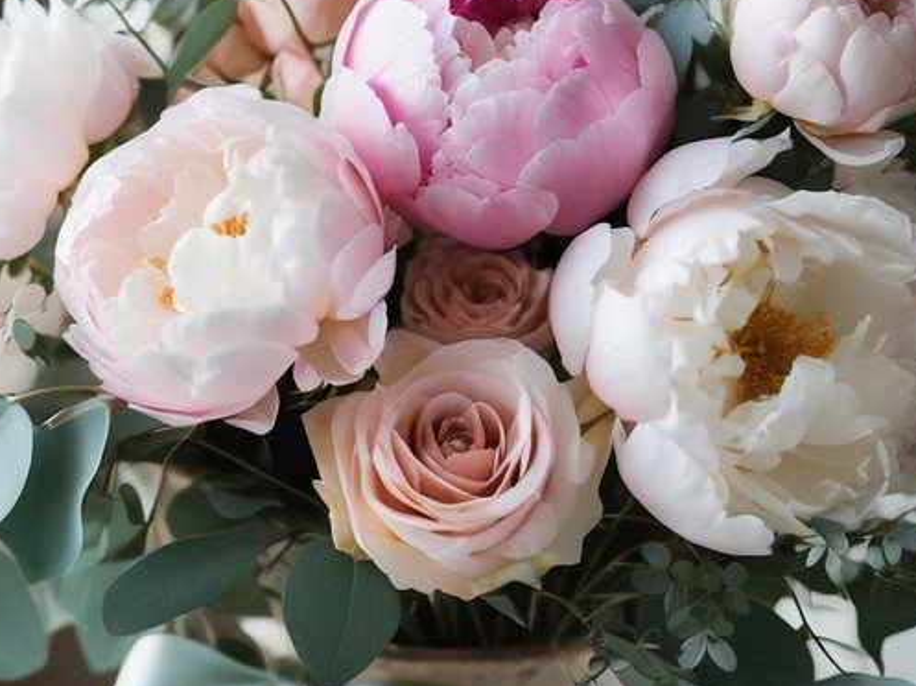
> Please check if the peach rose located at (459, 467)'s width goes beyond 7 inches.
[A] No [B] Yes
A
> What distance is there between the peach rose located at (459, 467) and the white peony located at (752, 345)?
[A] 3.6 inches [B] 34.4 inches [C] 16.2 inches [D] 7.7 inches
A
